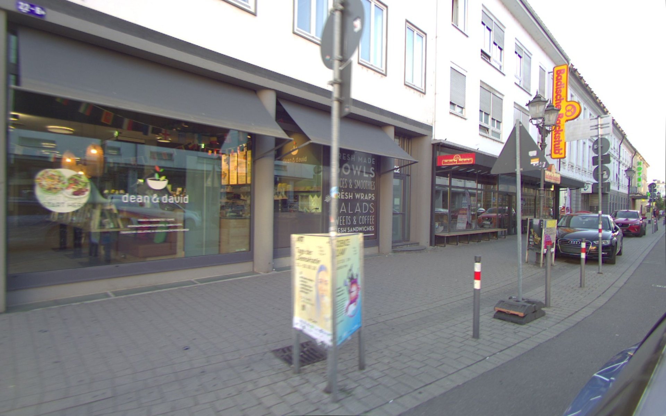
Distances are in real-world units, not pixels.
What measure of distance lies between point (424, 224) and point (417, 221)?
0.83 ft

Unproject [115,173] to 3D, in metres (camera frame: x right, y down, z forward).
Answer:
(-14.98, -2.05, 24.21)

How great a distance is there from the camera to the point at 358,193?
10098mm

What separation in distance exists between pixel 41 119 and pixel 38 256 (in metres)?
5.78

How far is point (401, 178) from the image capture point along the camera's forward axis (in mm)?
11908

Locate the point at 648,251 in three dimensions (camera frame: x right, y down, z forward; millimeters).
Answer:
(11432, 1631, 12295)

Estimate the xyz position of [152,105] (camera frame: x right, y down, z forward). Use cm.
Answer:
(-257, -138, 504)

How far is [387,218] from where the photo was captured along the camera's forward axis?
10.6 meters

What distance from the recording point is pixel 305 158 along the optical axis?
1033 cm

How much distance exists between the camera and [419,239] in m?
12.1

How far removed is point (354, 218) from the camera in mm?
9972

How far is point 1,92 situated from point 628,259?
49.3 ft

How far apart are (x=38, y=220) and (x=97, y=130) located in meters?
5.47

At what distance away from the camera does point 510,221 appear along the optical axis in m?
19.4

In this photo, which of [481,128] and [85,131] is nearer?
[85,131]

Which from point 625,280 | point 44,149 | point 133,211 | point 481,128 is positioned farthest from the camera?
point 44,149

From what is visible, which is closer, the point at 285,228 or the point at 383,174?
the point at 285,228

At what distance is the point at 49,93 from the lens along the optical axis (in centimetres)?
398

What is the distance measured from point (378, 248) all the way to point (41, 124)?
8.51 meters

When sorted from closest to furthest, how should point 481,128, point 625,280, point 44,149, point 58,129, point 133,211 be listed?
point 58,129 → point 625,280 → point 481,128 → point 133,211 → point 44,149

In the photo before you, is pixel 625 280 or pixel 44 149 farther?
pixel 44 149

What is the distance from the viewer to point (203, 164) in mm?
25060

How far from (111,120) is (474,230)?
42.6 ft
